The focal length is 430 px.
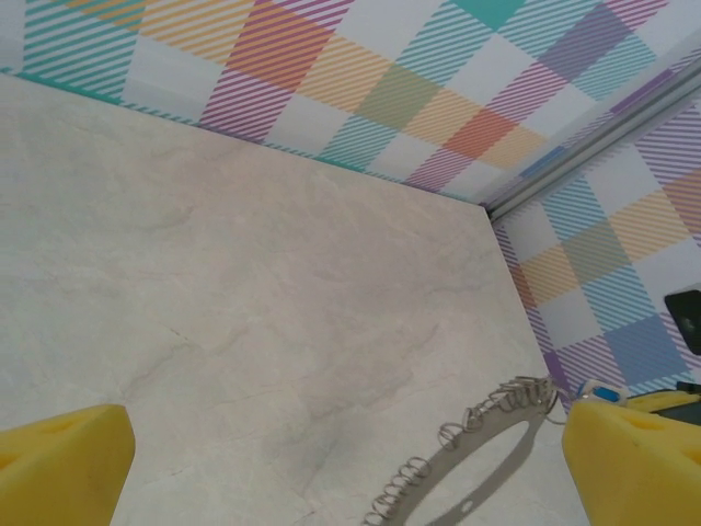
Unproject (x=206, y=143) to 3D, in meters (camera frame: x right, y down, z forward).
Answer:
(-0.163, -0.144, 0.508)

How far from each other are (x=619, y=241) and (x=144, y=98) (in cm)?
73.3

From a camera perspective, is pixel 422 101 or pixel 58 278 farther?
pixel 422 101

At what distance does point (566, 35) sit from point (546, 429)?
21.13 inches

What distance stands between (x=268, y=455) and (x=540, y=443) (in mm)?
419

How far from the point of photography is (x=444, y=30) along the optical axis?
0.49 metres

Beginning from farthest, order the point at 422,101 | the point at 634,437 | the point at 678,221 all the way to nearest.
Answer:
the point at 678,221
the point at 422,101
the point at 634,437

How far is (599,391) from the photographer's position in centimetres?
25.1

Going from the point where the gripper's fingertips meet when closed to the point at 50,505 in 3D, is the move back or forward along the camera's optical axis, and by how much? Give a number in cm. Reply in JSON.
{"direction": "back", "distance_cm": 2.2}

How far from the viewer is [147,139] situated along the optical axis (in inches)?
18.17

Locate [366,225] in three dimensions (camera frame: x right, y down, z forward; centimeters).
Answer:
(3.1, -5.5, 60.8)

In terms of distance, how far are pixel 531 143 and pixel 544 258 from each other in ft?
0.72

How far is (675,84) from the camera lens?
2.086ft

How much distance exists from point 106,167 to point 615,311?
2.477ft

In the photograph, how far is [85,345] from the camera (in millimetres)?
337

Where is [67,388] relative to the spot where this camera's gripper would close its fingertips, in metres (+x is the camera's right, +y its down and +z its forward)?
(-0.207, 0.057, 0.224)

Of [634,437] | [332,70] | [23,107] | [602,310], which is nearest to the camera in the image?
[634,437]

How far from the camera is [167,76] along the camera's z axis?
463mm

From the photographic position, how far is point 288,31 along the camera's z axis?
0.45 meters

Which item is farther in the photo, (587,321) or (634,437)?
(587,321)

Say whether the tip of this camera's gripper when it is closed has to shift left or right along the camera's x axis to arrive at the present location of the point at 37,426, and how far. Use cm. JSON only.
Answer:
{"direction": "left", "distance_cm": 5.9}

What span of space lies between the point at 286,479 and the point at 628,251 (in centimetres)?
64.0

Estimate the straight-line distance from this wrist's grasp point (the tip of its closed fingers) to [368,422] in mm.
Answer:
387

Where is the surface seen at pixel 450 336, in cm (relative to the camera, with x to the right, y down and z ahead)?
(14.8, 10.1, 59.9)

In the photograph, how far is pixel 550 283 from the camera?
2.607 feet

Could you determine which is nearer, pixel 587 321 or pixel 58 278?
pixel 58 278

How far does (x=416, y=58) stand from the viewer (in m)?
0.51
